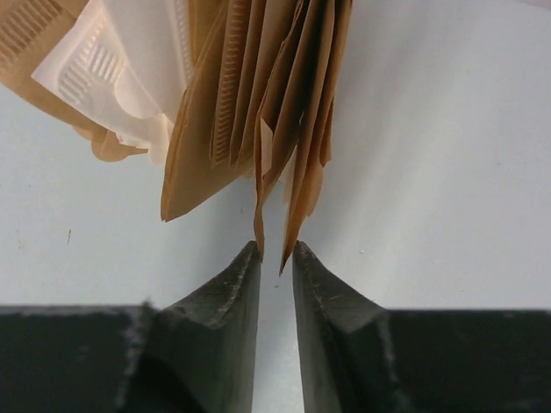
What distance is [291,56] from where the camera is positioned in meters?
0.103

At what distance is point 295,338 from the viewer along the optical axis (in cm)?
23.5

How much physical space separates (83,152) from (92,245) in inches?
2.58

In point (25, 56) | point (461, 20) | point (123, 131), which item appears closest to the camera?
point (25, 56)

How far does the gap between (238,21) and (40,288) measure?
25.1cm

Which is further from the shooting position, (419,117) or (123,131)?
(419,117)

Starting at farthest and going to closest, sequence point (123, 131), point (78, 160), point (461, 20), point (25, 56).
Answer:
point (78, 160)
point (461, 20)
point (123, 131)
point (25, 56)

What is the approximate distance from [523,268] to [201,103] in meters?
0.224

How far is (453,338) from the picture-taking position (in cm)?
3.2

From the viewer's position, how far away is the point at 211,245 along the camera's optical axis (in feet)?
0.769

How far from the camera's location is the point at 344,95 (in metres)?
0.217

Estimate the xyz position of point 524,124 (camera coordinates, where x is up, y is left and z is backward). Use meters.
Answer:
(0.051, -0.153, -0.207)

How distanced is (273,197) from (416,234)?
9.6 cm

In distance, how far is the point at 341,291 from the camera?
90 mm

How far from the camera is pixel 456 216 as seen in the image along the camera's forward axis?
21.7cm

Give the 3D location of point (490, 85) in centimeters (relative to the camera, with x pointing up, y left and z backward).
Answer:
(7.4, -13.2, -20.7)

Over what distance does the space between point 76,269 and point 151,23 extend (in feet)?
0.693

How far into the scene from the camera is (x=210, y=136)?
112mm

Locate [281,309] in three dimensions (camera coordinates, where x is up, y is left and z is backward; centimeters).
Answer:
(-7.1, -0.4, -23.4)

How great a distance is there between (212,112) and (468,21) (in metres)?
0.186

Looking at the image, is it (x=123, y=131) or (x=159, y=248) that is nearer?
(x=123, y=131)

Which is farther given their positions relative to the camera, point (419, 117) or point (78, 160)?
point (78, 160)

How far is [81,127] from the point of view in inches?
4.08
